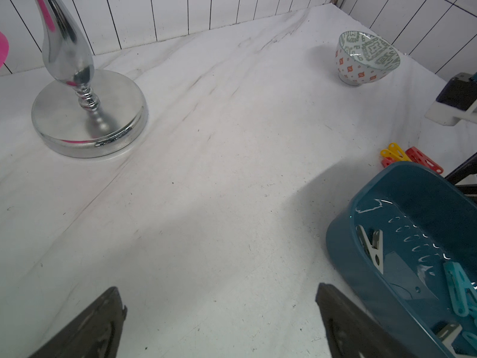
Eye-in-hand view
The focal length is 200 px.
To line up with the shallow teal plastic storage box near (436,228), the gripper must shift right.
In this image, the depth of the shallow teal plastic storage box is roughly twenty-six centimetres.
